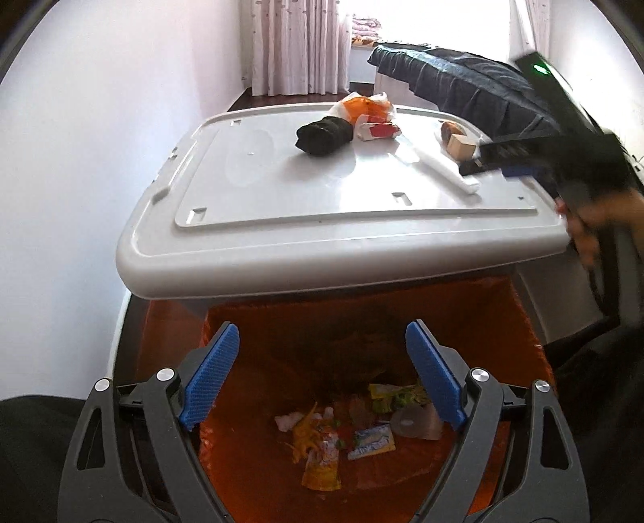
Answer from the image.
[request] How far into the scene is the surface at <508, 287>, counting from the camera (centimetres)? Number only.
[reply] 24.6
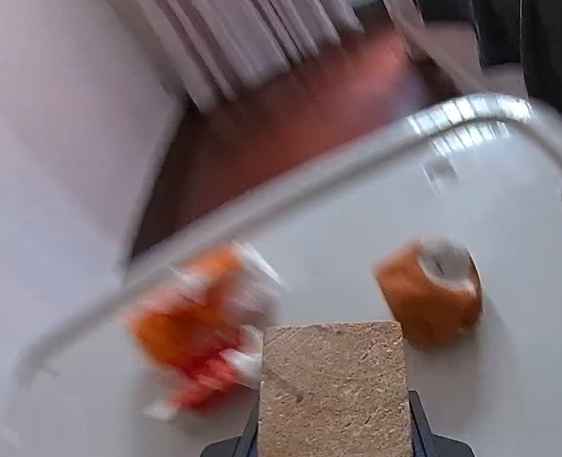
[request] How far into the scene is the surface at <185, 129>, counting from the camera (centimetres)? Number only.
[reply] 183.9
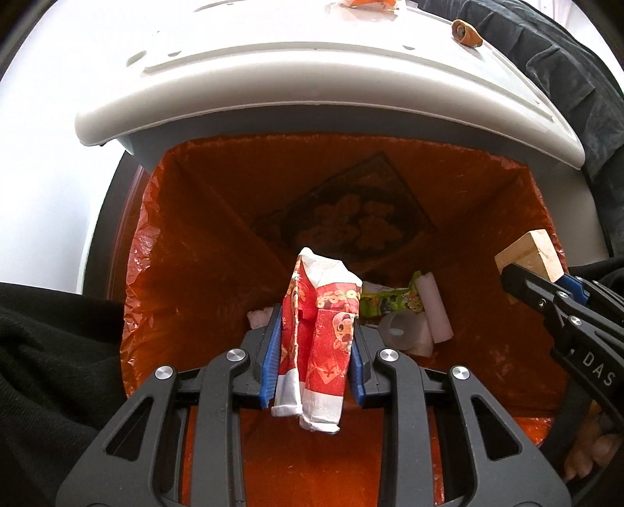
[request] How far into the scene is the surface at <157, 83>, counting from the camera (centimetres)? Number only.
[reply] 10.5
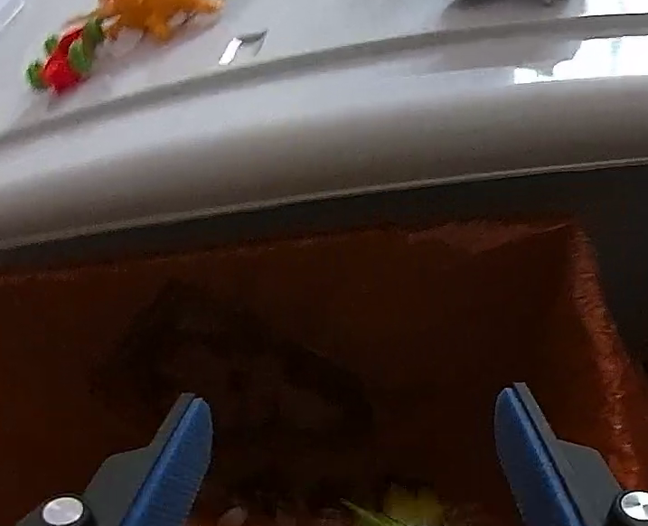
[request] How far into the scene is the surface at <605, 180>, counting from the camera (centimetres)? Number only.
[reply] 20.6
